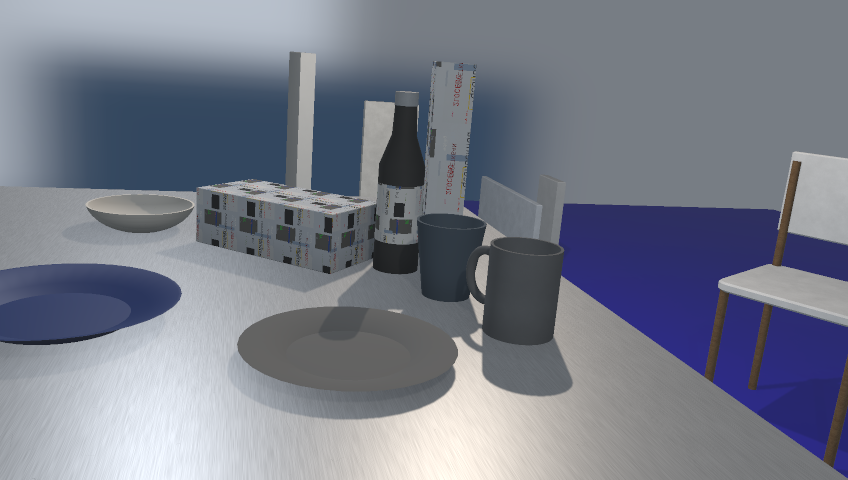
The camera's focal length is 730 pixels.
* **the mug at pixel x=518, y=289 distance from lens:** 72.0 centimeters
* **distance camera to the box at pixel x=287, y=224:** 93.6 centimeters
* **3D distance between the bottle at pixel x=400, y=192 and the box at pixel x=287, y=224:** 15.3 centimeters
